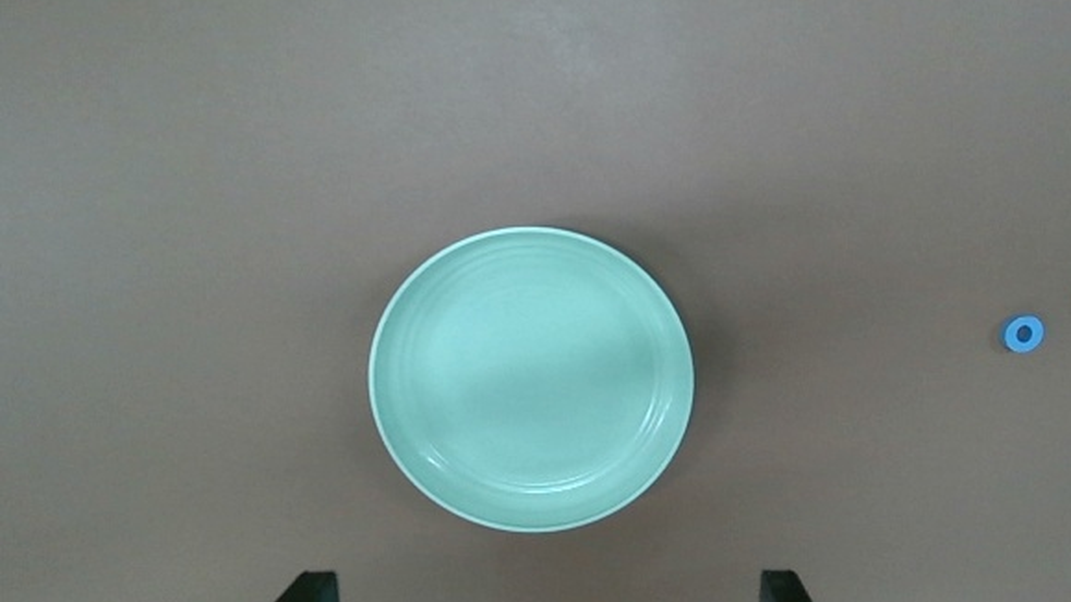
Edge to edge, the green plate spans 19.8 cm.
